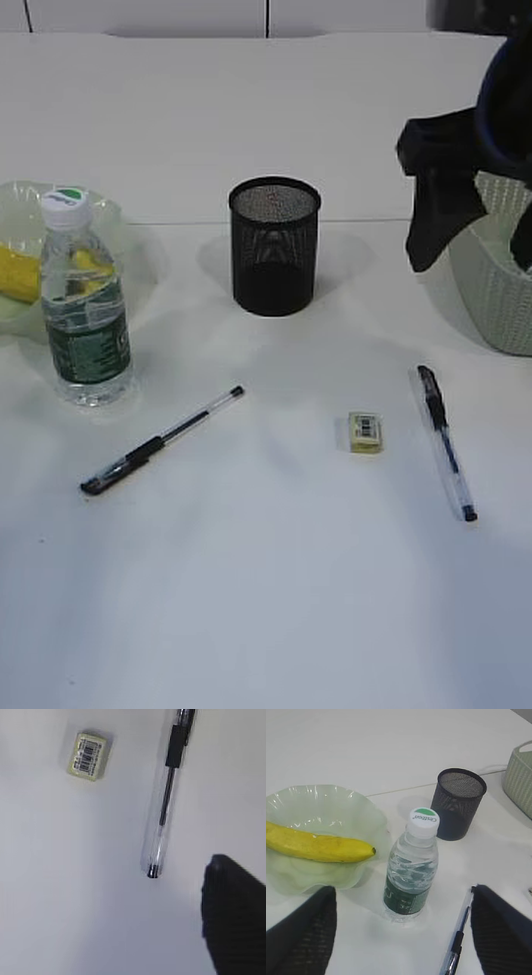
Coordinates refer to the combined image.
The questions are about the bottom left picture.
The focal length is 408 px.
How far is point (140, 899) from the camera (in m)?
0.310
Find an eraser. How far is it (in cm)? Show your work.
Location: (90, 756)
Endpoints: (83, 778), (96, 733)
Apparent size = √((96 − 83)² + (778 − 733)²) = 47 px
Real size ≈ 3.5 cm
Distance from the camera = focal length × real size ÷ apparent size = 408 × 3.5 ÷ 47 = 30.4 cm
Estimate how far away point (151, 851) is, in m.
0.305
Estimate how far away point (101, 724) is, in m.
0.304
